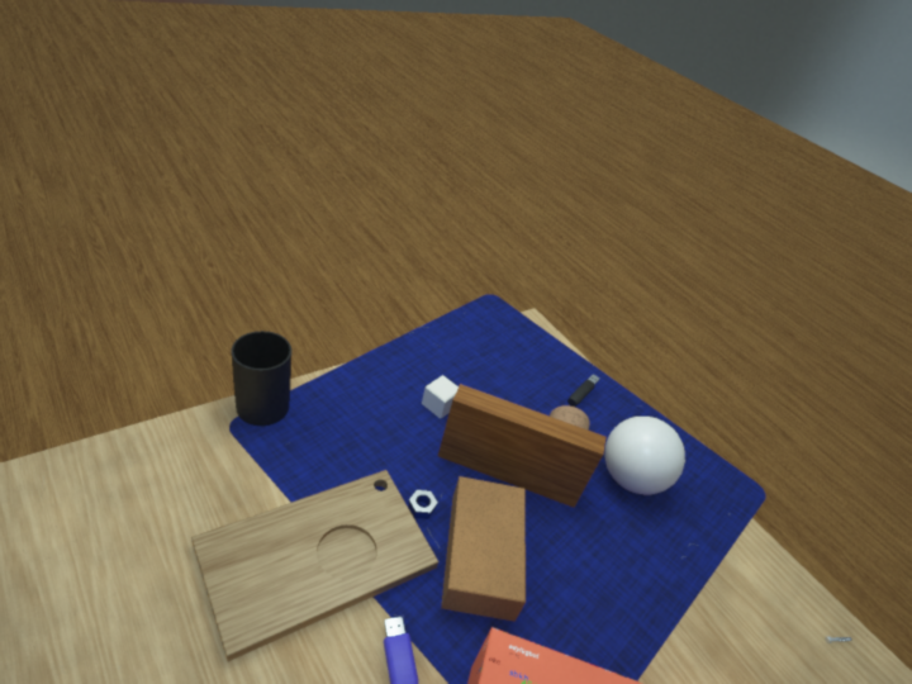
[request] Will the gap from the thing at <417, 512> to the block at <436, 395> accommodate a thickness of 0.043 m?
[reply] Yes.
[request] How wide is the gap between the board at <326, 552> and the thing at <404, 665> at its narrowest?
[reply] Approximately 0.021 m.
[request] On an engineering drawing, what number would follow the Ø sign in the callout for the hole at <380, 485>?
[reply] Approximately 0.011 m.
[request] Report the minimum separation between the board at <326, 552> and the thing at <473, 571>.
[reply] Approximately 0.006 m.
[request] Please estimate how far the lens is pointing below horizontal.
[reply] Approximately 40 deg.
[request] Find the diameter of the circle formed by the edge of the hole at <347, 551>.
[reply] Approximately 0.043 m.
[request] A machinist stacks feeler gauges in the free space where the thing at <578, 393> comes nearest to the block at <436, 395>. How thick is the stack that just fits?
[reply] Approximately 0.113 m.
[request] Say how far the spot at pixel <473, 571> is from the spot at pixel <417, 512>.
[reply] Approximately 0.072 m.
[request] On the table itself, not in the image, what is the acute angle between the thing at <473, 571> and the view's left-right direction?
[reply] Approximately 85 deg.
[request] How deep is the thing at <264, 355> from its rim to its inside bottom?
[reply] Approximately 0.065 m.
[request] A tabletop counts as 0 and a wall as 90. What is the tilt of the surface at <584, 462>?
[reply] Approximately 90 deg.
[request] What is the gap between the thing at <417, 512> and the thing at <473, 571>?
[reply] Approximately 0.013 m.
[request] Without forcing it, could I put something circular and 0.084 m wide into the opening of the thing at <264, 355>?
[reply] No.
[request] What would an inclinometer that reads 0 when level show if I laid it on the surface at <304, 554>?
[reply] Approximately 0 deg.
